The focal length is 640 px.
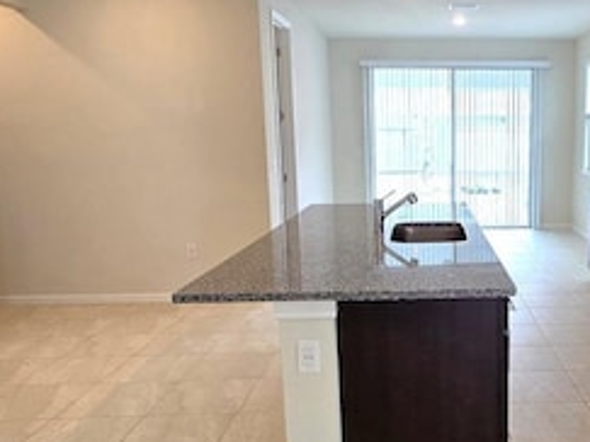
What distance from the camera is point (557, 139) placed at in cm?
816

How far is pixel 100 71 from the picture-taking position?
549 centimetres

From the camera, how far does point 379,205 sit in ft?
11.5

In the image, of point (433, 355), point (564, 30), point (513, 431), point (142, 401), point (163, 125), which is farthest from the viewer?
point (564, 30)

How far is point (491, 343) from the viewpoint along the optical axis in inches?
83.6

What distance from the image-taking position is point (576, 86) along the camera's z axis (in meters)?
7.96

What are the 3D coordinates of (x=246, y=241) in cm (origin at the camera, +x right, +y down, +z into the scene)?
(-33, 18, 548)

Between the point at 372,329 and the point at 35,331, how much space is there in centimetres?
356

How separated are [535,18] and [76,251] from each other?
4.97m

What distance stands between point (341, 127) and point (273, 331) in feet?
15.2

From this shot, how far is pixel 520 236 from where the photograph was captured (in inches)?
308

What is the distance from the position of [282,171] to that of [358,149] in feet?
9.05

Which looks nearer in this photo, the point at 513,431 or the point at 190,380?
the point at 513,431

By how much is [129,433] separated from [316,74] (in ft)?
18.1

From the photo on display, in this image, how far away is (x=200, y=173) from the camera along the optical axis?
5.46 metres

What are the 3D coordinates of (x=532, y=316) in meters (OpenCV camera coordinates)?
(1.77, 0.71, 4.50)

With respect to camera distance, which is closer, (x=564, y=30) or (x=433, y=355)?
(x=433, y=355)

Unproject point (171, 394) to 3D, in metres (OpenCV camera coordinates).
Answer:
(-0.62, 0.94, 3.70)

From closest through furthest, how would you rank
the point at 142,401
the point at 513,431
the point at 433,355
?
the point at 433,355
the point at 513,431
the point at 142,401

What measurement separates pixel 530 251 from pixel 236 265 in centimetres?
533

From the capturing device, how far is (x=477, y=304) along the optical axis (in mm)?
2116

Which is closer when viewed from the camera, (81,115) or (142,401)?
(142,401)

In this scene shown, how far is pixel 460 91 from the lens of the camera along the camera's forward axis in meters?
8.38
